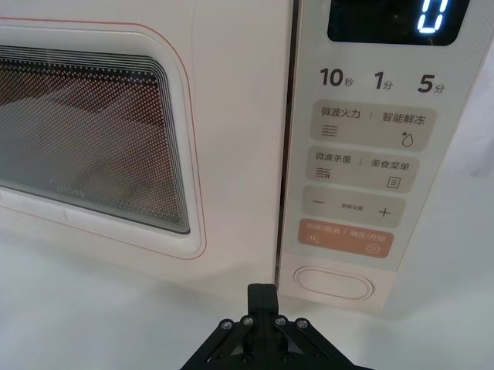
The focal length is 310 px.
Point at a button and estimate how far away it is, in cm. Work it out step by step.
Position in the image: (333, 283)
Edge pixels: (294, 274), (372, 292)
Span in the image = √((372 − 294)² + (292 − 274)²) = 80 px
Physical span ≈ 5.7 cm
Distance from the camera = focal length × physical span ÷ span in the image = 310 × 5.7 ÷ 80 = 22.1 cm
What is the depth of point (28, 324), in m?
0.243
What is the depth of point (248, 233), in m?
0.188
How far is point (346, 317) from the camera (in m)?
0.247
